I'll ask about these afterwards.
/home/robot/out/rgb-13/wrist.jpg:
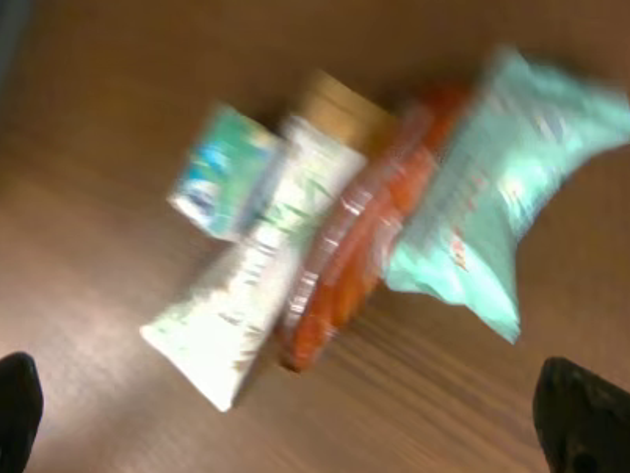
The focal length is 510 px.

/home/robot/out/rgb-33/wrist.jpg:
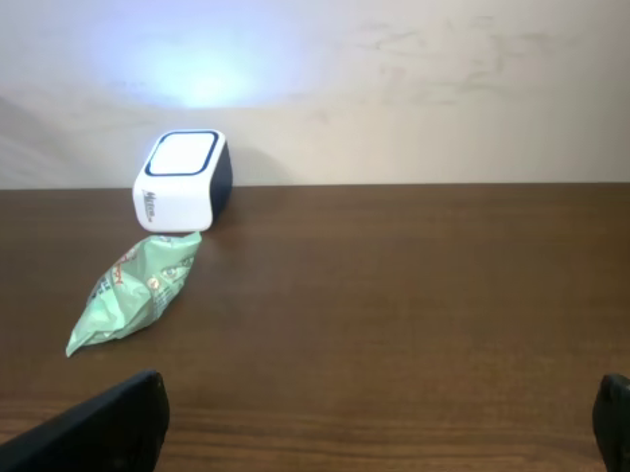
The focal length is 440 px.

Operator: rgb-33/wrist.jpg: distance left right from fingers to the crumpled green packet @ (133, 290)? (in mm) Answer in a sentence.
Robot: Measured left/right from the fingertips, the crumpled green packet @ (133, 290) sits 199 mm to the left.
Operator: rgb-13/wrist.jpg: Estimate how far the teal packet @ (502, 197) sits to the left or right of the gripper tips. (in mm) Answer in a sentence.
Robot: Seen from the wrist camera, the teal packet @ (502, 197) is offset from the fingertips by 89 mm to the right.
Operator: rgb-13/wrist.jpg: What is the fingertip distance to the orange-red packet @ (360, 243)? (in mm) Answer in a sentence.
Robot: Measured at the fingertips, my distance to the orange-red packet @ (360, 243) is 170 mm.
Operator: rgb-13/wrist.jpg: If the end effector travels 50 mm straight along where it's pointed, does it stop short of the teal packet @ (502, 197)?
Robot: yes
